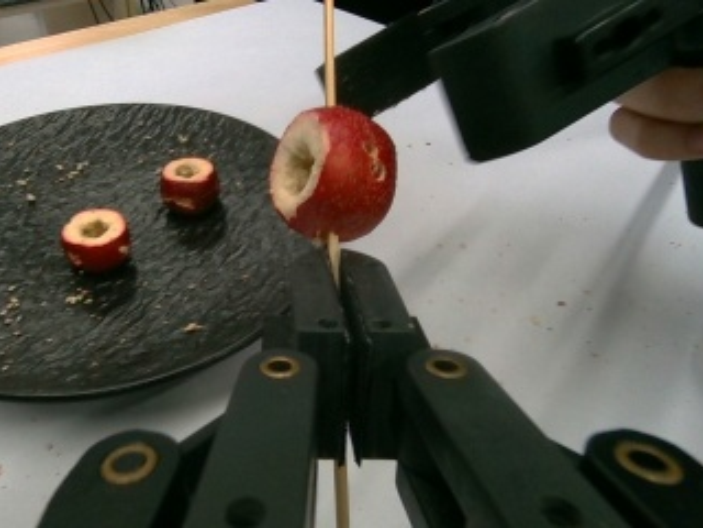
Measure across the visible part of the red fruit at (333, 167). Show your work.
Actual size ≈ 2.5 cm
Edges: (329, 233), (338, 106)
Size in the image = √((338 − 329)² + (233 − 106)²) = 127 px
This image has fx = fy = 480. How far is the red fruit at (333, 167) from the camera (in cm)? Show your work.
Depth = focal length × actual size / size in the image = 480 × 2.5 / 127 = 9.4 cm
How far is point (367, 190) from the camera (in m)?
0.089
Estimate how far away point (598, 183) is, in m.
0.310
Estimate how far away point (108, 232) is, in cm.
20.8
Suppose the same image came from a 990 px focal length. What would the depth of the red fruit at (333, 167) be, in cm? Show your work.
Depth = focal length × actual size / size in the image = 990 × 2.5 / 127 = 19.5 cm
